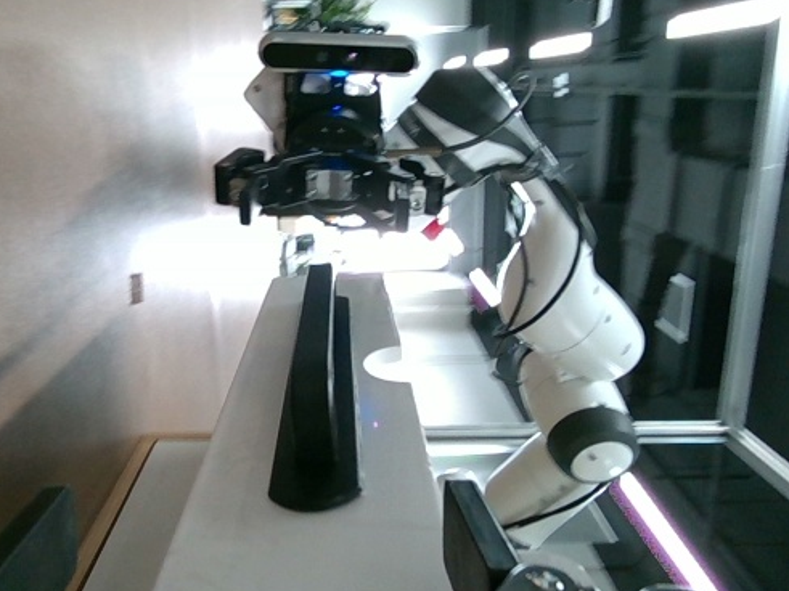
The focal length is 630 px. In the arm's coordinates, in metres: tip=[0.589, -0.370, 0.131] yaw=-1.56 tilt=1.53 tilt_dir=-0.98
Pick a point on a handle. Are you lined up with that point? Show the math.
Handle: at (314, 379)
Where the gripper would land, going straight down: left of the image
Offset right in the image: about 0.062 m
Offset up in the image: about 0.049 m
Image right, in the arm's axes = (cos(yaw), sin(yaw)) = (cos(-1.56), sin(-1.56)) = (0.011, -1.000)
Image up, in the arm's axes = (-sin(yaw), cos(yaw)) = (1.000, 0.011)
Move = offset right * image right + offset up * image up = 0.062 * (0.011, -1.000) + 0.049 * (1.000, 0.011) = (0.050, -0.061) m
Goal = tip + move = (0.589, -0.370) + (0.050, -0.061) = (0.639, -0.431) m
Length of the move = sqrt(0.050^2 + (-0.061)^2) = 0.079 m
Lined up (within 0.02 m)? 0.079 >= 0.02, so no
